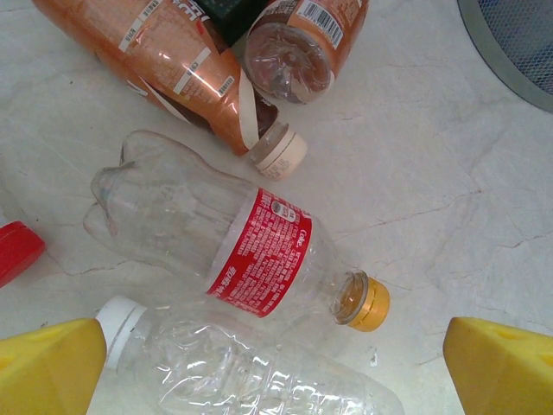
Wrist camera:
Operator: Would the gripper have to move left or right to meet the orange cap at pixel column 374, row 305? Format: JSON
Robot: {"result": "right"}
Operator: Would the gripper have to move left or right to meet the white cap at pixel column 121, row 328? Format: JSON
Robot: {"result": "left"}
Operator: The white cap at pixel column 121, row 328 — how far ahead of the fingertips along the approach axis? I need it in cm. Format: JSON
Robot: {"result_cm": 4.8}
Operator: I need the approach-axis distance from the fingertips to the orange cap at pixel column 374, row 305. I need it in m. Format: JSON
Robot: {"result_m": 0.071}
